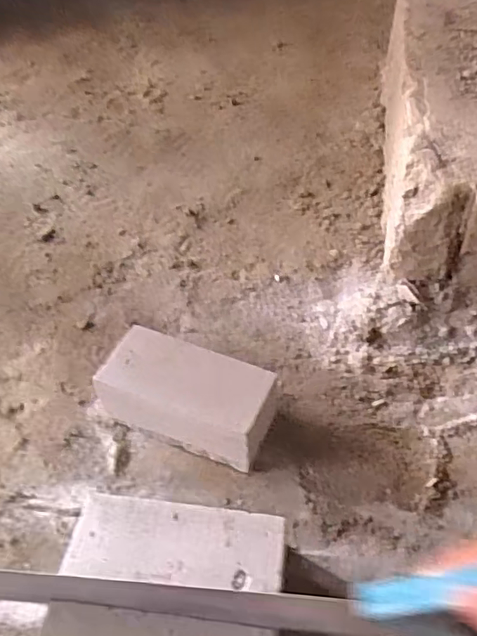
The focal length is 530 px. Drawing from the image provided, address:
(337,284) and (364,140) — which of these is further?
(364,140)

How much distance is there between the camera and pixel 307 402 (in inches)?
26.06

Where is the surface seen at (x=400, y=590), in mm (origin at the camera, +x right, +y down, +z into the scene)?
(110, 184, 369)

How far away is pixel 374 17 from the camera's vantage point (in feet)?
4.527

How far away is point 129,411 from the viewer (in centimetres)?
63.1

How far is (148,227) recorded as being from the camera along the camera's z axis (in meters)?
0.894

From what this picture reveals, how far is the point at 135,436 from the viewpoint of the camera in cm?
64.7

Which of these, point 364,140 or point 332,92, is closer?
point 364,140

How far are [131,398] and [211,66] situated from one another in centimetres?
100.2

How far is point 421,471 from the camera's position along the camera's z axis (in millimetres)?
591

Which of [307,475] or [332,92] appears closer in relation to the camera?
[307,475]

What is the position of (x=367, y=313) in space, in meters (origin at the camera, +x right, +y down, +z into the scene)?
(0.173, -0.006, 0.715)

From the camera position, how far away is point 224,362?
2.045 feet

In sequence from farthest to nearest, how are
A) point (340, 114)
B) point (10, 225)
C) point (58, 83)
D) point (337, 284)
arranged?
point (58, 83) → point (340, 114) → point (10, 225) → point (337, 284)

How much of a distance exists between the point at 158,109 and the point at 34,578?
101.7 cm

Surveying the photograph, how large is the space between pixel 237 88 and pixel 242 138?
0.783 feet

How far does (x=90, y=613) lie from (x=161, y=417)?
0.201 meters

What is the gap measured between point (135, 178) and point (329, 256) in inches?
16.40

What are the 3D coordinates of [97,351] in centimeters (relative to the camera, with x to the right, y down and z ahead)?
(-19.7, 4.5, 73.9)

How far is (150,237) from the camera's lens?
2.881ft

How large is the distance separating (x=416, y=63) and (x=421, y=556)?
0.692m

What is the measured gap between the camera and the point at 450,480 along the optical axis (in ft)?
1.893

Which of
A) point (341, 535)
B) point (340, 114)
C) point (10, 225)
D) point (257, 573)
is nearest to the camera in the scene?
point (257, 573)
